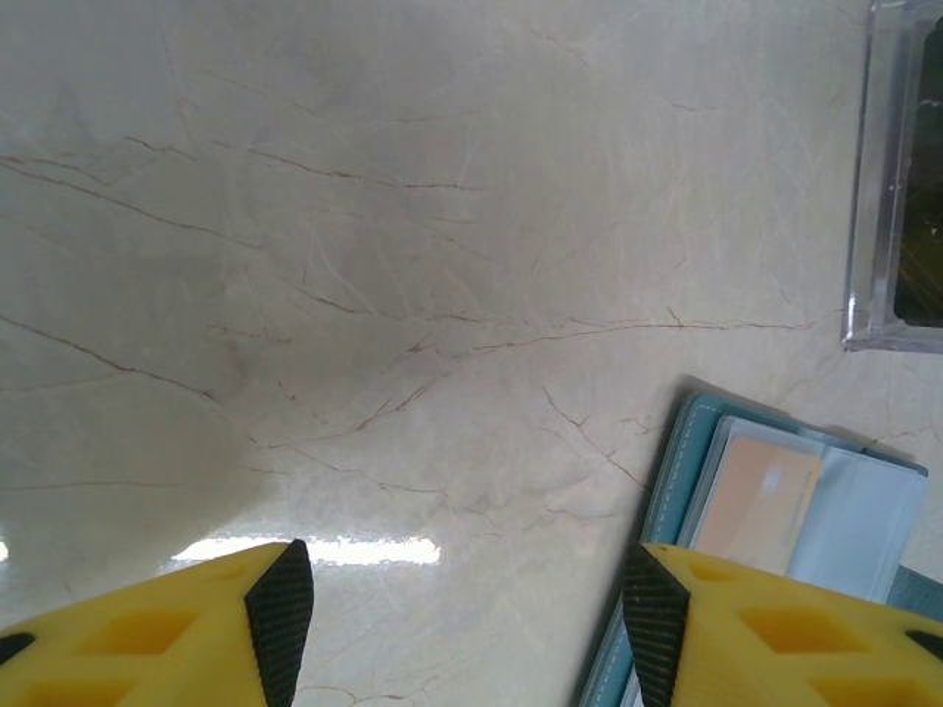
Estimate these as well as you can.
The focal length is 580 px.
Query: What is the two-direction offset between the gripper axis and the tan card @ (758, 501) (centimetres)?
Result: You'd move 8.7cm to the right and 4.1cm down.
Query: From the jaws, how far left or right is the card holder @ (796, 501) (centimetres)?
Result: Looks like 10.5cm to the right.
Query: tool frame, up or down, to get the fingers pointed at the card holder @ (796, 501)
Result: Go down.
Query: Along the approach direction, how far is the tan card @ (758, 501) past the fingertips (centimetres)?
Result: 6.6cm.
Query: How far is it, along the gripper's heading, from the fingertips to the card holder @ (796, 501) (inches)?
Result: Roughly 2.9in.
